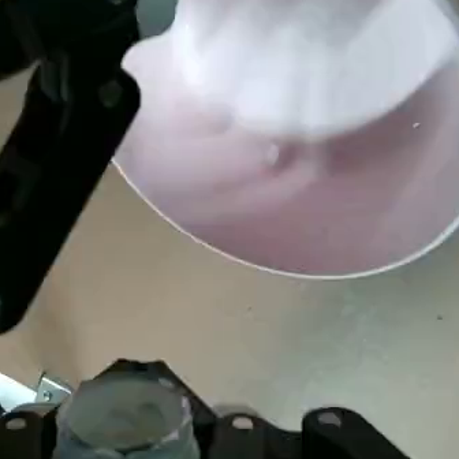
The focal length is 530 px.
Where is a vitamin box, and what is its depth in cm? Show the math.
Location: (123, 425)
Edge pixels: (56, 446), (197, 446)
Size in the image = 197 − 56 = 141 px
Real size ≈ 2.6 cm
Distance from the camera = focal length × real size ÷ size in the image = 530 × 2.6 ÷ 141 = 9.8 cm
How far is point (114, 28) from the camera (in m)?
0.11
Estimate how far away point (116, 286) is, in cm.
47.0
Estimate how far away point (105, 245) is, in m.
0.45
